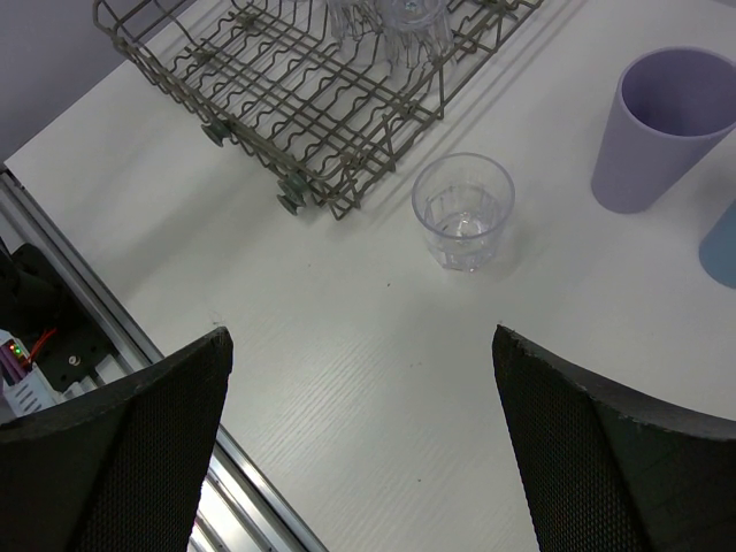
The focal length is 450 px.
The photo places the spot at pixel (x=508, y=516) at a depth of 35.1 centimetres.
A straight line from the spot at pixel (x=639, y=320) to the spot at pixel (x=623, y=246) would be 7.1 centimetres long.
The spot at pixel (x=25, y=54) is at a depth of 60.6 centimetres.
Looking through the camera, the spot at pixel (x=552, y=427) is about 10.2 centimetres away.
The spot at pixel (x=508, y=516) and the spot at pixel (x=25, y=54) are 79.8 centimetres apart.
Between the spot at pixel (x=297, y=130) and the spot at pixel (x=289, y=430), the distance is 34.1 centimetres.
